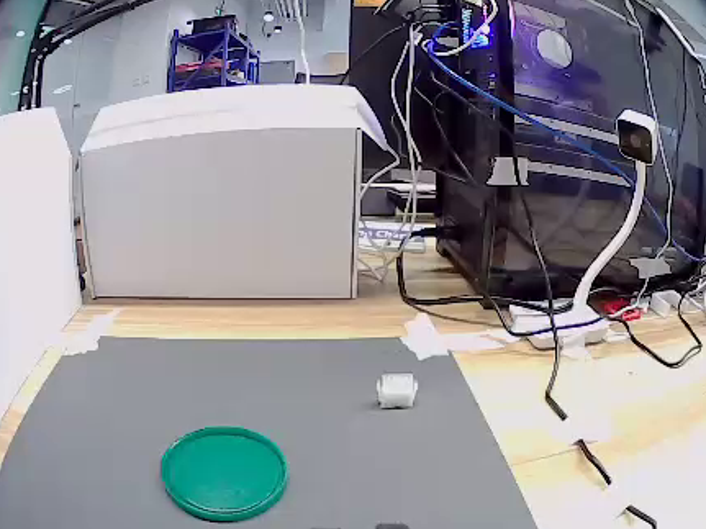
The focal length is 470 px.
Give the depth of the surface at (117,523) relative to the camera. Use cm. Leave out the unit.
19.5

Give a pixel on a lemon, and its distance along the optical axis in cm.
Not in this picture

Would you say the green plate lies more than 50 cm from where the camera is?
No

